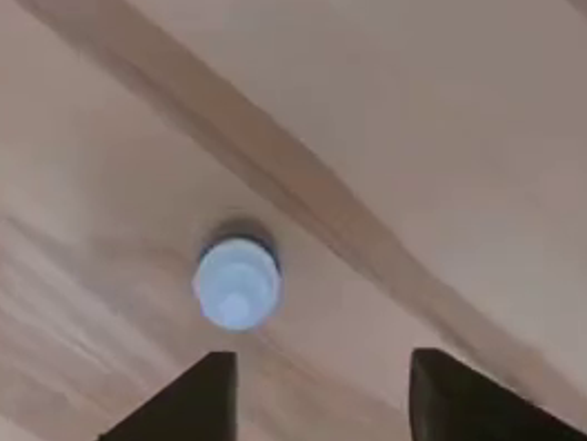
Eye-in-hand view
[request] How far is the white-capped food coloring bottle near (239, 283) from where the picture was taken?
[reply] 14.9 cm.
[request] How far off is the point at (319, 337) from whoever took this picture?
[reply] 18.6 cm.
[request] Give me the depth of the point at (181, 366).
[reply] 18.5 cm.
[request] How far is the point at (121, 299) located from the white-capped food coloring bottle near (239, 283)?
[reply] 4.7 cm.
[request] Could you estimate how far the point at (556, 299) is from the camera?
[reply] 18.8 cm.
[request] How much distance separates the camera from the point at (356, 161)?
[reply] 17.8 cm.
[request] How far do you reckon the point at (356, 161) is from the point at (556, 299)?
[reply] 6.4 cm.
